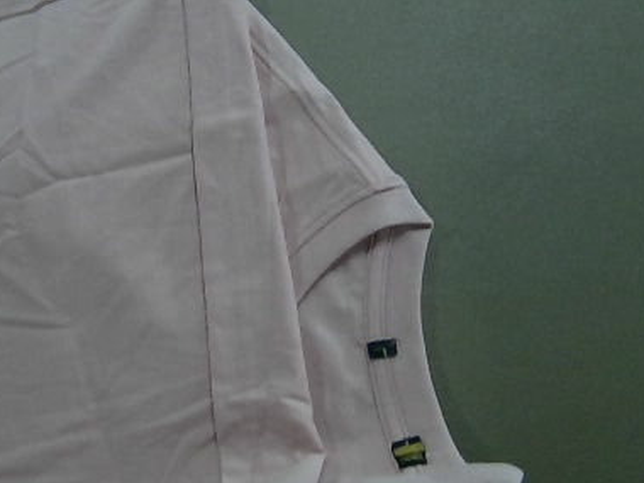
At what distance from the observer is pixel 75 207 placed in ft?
1.180

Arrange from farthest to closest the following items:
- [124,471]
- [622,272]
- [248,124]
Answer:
1. [248,124]
2. [622,272]
3. [124,471]

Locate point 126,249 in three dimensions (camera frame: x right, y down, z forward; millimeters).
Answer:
(-90, 4, 353)

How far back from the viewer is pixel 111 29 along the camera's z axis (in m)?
0.388

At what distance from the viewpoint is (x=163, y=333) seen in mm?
341

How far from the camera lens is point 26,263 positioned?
352mm

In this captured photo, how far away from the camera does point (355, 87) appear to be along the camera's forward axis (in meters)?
0.374

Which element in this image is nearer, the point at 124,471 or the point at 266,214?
the point at 124,471

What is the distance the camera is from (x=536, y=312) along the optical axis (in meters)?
0.338

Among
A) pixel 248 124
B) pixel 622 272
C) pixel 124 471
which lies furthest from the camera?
pixel 248 124

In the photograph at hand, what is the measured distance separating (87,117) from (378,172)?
14.2cm

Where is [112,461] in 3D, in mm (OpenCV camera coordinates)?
(-89, 93, 324)

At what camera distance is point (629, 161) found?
0.359m

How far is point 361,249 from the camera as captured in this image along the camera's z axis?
1.148 feet

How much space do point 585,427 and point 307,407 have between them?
0.113 m

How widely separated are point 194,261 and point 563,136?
0.576ft

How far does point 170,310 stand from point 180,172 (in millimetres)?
67

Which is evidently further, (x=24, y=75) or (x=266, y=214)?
(x=24, y=75)

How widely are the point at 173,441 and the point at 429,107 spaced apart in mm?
190

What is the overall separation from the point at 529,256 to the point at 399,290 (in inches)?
2.28

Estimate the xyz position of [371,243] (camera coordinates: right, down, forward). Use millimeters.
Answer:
(22, 1, 351)

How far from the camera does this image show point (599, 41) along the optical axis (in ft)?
1.237

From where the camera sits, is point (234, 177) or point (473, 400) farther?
point (234, 177)
